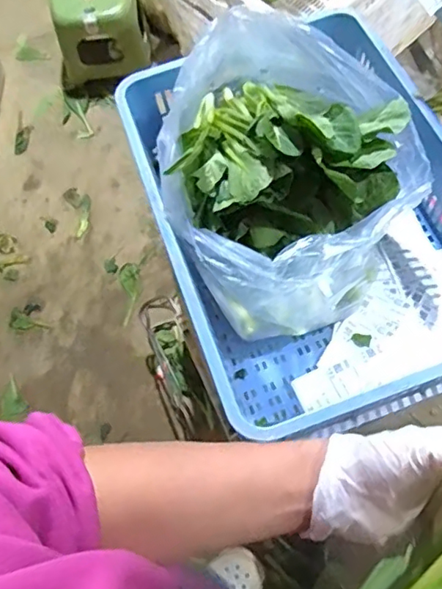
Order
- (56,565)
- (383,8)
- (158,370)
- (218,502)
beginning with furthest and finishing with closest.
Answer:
(158,370)
(383,8)
(218,502)
(56,565)

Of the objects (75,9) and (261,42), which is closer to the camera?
(261,42)

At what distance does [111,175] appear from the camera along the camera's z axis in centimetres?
179.6

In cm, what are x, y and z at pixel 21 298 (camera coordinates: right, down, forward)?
(-59.0, 1.2, 163.8)

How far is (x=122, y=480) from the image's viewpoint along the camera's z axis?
338 mm

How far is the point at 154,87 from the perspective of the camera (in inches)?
36.07

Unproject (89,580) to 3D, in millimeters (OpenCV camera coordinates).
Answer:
(-62, 135, 264)

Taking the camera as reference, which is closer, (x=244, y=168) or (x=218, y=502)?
(x=218, y=502)

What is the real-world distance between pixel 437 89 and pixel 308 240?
94.2 centimetres

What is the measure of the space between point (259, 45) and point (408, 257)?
15.38 inches

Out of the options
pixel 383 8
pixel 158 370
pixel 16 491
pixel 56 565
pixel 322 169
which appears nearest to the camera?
pixel 56 565

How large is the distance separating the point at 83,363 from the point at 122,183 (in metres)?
0.607

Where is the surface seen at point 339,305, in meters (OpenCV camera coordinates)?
(0.165, 0.015, 0.761)

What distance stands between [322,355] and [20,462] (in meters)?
0.553

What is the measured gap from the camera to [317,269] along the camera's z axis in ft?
2.227

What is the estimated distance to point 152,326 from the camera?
1518mm

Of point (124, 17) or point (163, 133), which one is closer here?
point (163, 133)

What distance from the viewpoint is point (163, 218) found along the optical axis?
0.765m

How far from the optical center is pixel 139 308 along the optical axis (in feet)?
5.130

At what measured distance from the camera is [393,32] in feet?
3.915

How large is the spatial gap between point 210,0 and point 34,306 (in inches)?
38.50

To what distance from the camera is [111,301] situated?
5.493 feet

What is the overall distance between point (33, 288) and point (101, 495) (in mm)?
1417
